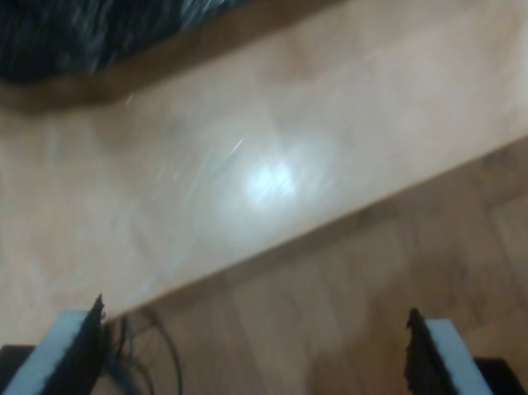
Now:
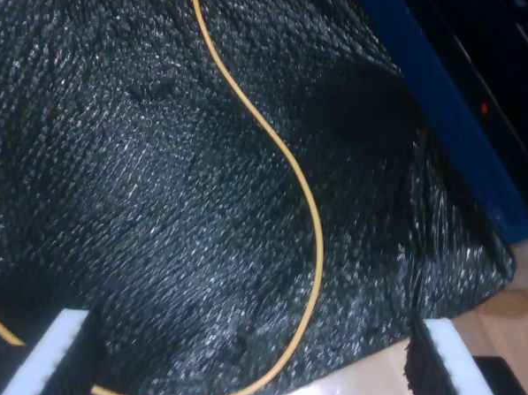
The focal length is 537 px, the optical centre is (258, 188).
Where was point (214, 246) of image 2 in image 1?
out of view
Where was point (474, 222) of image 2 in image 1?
out of view
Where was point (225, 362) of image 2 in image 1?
out of view
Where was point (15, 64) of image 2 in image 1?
out of view
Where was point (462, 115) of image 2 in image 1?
out of view
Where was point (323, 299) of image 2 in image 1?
out of view
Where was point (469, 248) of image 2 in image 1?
out of view
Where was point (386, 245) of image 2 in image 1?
out of view
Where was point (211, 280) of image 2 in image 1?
out of view
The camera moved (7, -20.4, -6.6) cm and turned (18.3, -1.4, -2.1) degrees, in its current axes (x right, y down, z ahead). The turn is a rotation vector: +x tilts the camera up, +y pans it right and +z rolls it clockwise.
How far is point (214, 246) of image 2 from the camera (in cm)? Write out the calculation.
Same point in image 1: out of view, so can't triangulate
Estimated depth ≈ 49.6 cm
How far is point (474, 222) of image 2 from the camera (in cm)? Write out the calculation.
Same point in image 1: out of view, so can't triangulate
Estimated depth ≈ 51.2 cm
